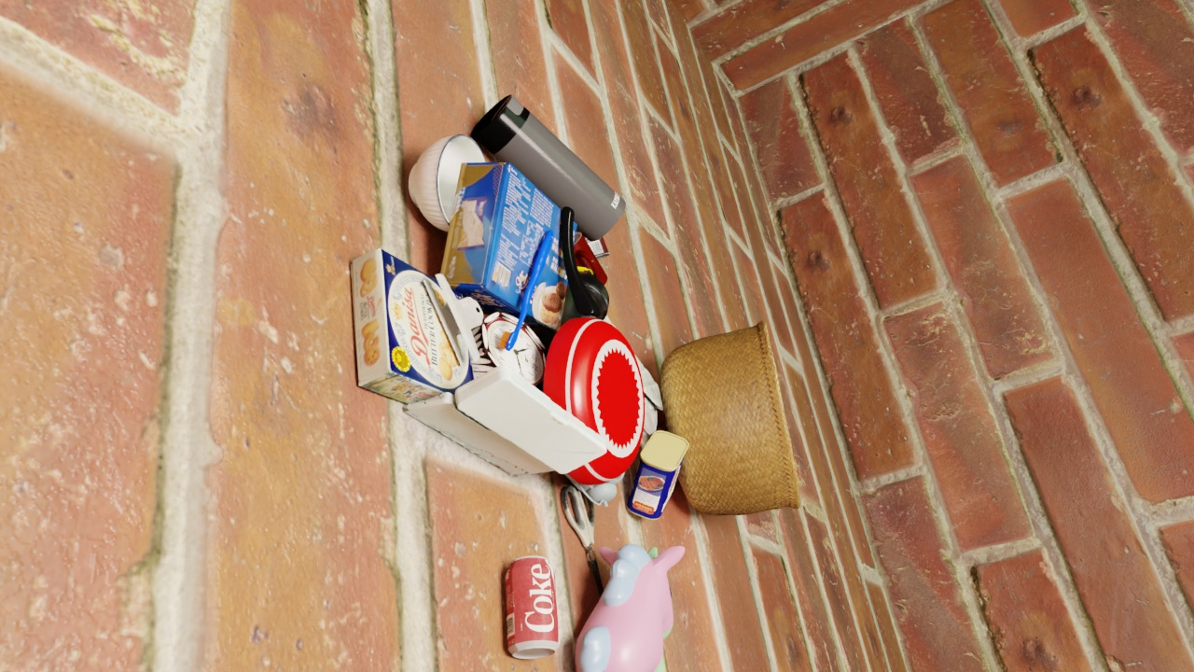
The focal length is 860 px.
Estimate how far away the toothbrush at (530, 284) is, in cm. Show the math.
Edge pixels: (552, 230), (506, 350)
True size across the view ≈ 15.4 cm
Size in the image = √((552 − 506)² + (350 − 230)²) = 129 px
Depth = focal length × true size / size in the image = 860 × 15.4 / 129 = 102.7 cm
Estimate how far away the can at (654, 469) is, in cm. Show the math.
Edge pixels: (670, 432), (641, 517)
True size across the view ≈ 13.4 cm
Size in the image = √((670 − 641)² + (517 − 432)²) = 90 px
Depth = focal length × true size / size in the image = 860 × 13.4 / 90 = 128.0 cm
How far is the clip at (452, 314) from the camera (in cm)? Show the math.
Edge pixels: (439, 273), (487, 361)
True size across the view ≈ 10.9 cm
Size in the image = √((487 − 439)² + (361 − 273)²) = 100 px
Depth = focal length × true size / size in the image = 860 × 10.9 / 100 = 93.7 cm
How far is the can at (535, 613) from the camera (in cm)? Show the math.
Edge pixels: (528, 555), (534, 659)
True size across the view ≈ 11.0 cm
Size in the image = √((534 − 528)² + (659 − 555)²) = 104 px
Depth = focal length × true size / size in the image = 860 × 11.0 / 104 = 91.0 cm
